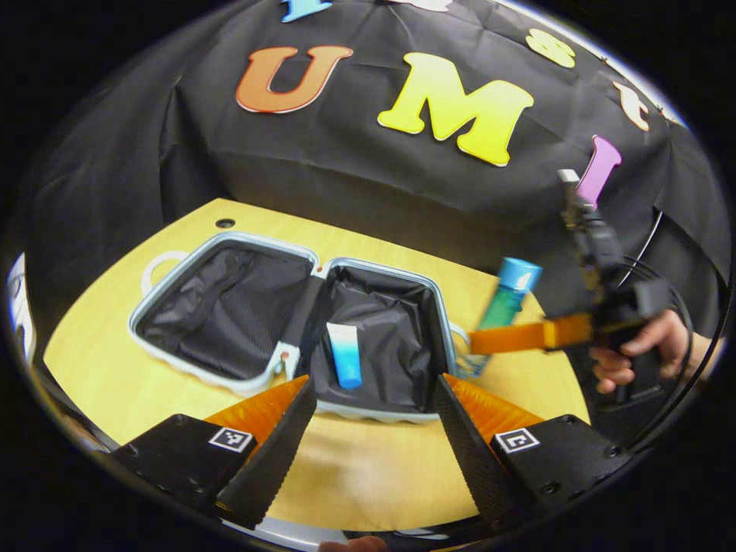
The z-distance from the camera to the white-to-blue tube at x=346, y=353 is 32.5 cm.
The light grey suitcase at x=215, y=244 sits 39.4 cm from the camera.
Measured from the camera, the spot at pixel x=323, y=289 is 38.9 cm away.
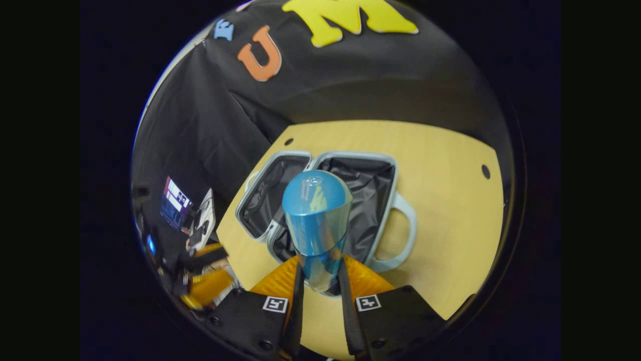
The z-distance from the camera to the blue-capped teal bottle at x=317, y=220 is 7.1 cm.
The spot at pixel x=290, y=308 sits 7.1 cm from the camera.
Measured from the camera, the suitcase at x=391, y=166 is 34.4 cm away.
